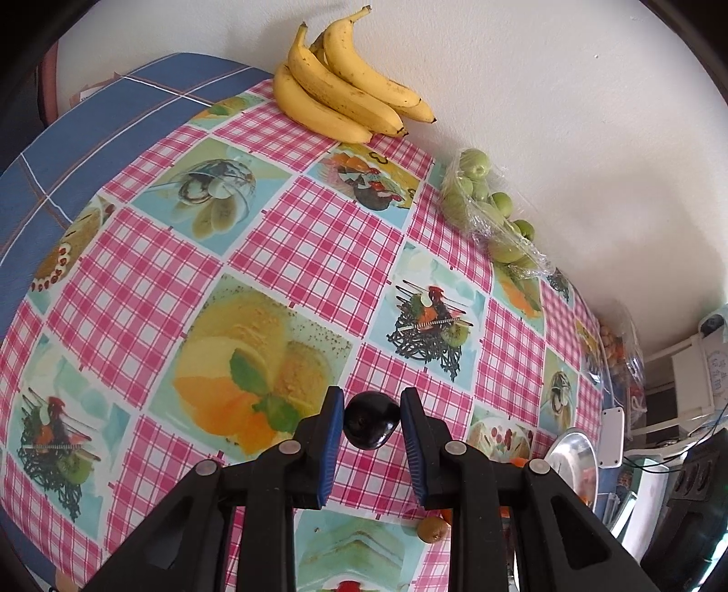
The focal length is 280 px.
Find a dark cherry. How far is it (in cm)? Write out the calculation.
Position in the image: (370, 414)
Edge pixels: (352, 444), (386, 394)
Apparent size = sqrt((386 - 352)^2 + (444 - 394)^2) = 60 px
Physical size ≈ 2.8 cm
Depth = focal length * physical size / apparent size = 280 * 2.8 / 60 = 13.1 cm
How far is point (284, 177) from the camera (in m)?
0.241
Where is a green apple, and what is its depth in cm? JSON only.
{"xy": [473, 161], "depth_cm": 30.3}
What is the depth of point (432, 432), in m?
0.087
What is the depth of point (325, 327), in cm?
21.3
